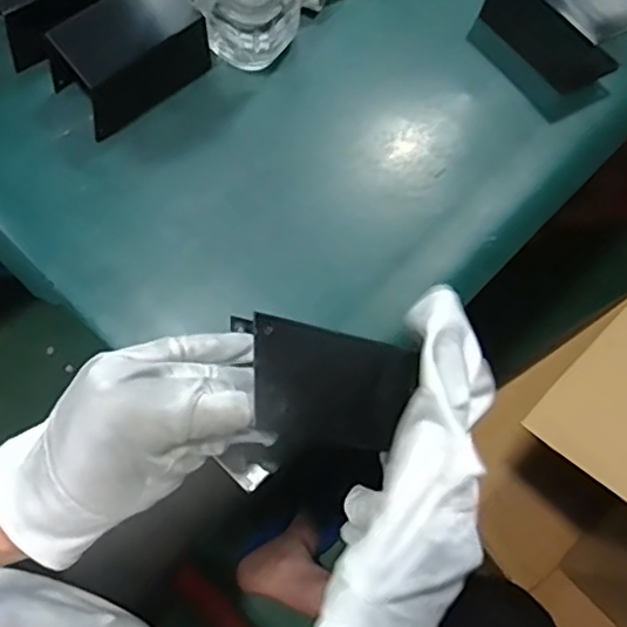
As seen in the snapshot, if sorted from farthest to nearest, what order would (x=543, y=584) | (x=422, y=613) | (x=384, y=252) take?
(x=543, y=584), (x=384, y=252), (x=422, y=613)

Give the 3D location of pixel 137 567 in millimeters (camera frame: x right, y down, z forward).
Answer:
(-169, 243, 641)

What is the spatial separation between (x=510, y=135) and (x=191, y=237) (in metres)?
0.256

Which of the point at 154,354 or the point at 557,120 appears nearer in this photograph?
the point at 154,354

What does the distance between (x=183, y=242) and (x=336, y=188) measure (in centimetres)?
11.9

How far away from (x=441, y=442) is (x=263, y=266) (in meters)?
0.221

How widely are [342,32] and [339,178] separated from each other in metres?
0.124

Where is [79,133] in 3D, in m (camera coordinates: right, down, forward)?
(-0.172, -0.132, 0.482)

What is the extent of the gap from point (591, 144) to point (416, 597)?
0.380 metres

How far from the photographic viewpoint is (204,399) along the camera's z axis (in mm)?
325

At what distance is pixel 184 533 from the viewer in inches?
25.83

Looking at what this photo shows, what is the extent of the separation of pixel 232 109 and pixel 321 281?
0.482ft

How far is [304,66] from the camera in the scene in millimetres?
510

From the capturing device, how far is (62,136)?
0.484 m

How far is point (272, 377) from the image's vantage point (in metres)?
0.330

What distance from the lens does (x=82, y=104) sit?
48.7 cm

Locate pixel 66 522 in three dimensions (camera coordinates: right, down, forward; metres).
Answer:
(-0.123, 0.103, 0.330)

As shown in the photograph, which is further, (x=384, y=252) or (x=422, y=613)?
(x=384, y=252)

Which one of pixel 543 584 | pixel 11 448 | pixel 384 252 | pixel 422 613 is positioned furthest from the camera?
pixel 543 584

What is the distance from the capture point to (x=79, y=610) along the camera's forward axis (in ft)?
1.476

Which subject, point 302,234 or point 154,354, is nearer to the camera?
point 154,354

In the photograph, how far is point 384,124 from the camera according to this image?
50.7 cm

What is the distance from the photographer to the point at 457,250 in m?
0.489
